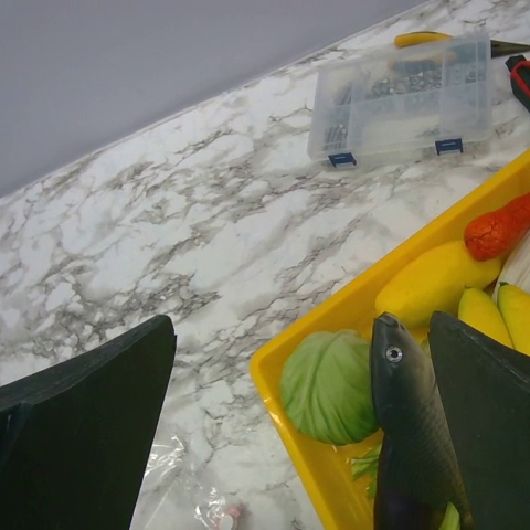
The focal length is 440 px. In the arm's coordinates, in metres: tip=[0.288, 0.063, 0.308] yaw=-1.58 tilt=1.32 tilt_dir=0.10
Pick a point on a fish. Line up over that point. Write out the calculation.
Fish: at (419, 479)
Spot straight below the gripper: (401, 388)
Error right in the image ≈ -0.003 m
Error up in the image ≈ -0.055 m
Image right, in the arm's axes = (cos(yaw), sin(yaw)) = (cos(-1.58), sin(-1.58)) = (-0.009, -1.000)
Image up, in the arm's axes = (-sin(yaw), cos(yaw)) = (1.000, -0.009)
Move = error right · image right + error up · image up = -0.003 · (-0.009, -1.000) + (-0.055) · (1.000, -0.009) = (-0.055, 0.003) m
Goal = tip + move = (0.288, 0.063) + (-0.055, 0.003) = (0.233, 0.066) m
Length of the move = √((-0.055)² + 0.003²) = 0.055 m
Lined up before the move (within 0.02 m)? 0.055 ≥ 0.02, so no
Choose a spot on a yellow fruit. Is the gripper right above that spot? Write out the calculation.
Yellow fruit: at (431, 284)
Spot straight below the gripper: (401, 388)
Error right in the image ≈ 0.018 m
Error up in the image ≈ 0.098 m
Image right, in the arm's axes = (cos(yaw), sin(yaw)) = (cos(-1.58), sin(-1.58)) = (-0.009, -1.000)
Image up, in the arm's axes = (-sin(yaw), cos(yaw)) = (1.000, -0.009)
Move = error right · image right + error up · image up = 0.018 · (-0.009, -1.000) + 0.098 · (1.000, -0.009) = (0.098, -0.019) m
Goal = tip + move = (0.288, 0.063) + (0.098, -0.019) = (0.386, 0.044) m
Length of the move = √(0.098² + (-0.019)²) = 0.100 m
Lined up (within 0.02 m)? 0.100 ≥ 0.02, so no
